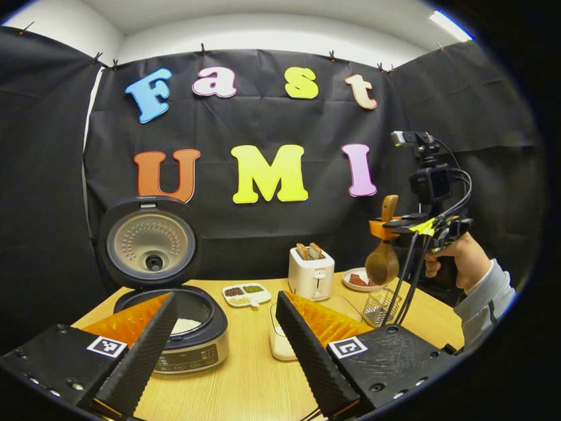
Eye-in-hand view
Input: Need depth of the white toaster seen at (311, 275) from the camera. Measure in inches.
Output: 23 inches.
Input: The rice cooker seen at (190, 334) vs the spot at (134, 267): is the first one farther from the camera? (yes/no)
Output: No.
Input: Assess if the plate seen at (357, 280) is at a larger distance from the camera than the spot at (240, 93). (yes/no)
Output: No.
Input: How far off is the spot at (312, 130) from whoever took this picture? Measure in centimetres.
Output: 94 centimetres.
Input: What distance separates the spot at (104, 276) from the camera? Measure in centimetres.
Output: 71 centimetres.
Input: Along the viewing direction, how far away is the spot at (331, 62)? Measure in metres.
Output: 0.93 metres.
